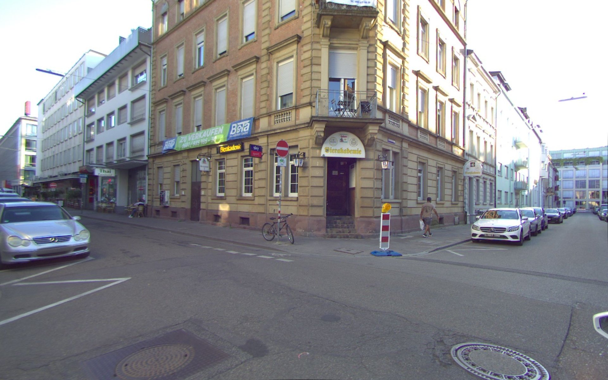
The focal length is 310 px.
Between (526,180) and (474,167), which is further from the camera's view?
(526,180)

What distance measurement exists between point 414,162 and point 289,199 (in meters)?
7.23

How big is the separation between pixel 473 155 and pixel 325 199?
1642 centimetres

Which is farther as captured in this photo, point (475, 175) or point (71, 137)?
point (71, 137)

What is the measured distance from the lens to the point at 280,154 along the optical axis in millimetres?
11174

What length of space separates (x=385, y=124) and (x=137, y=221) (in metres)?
14.8

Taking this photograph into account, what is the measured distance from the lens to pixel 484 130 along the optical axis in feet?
91.1

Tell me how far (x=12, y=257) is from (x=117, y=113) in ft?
85.4

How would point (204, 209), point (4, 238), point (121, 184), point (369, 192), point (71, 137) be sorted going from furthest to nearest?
1. point (71, 137)
2. point (121, 184)
3. point (204, 209)
4. point (369, 192)
5. point (4, 238)

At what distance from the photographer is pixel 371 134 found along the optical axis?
39.6ft

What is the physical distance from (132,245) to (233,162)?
7.51m

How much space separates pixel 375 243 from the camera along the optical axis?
1122cm

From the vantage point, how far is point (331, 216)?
44.4ft

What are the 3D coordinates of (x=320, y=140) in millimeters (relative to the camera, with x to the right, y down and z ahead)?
(577, -2026, 12626)

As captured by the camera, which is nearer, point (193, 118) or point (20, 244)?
point (20, 244)

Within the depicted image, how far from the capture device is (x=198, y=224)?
16.4 metres

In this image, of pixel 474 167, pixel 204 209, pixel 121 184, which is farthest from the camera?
pixel 121 184

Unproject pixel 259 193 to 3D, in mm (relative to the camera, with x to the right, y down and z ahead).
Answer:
(-2212, 56, 14675)

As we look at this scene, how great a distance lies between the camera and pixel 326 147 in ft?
41.1

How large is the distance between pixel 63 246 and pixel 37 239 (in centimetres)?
49

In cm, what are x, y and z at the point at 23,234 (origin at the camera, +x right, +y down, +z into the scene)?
(-615, 89, 680)

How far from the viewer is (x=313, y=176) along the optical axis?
41.5 feet

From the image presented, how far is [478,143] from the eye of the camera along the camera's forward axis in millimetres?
26680
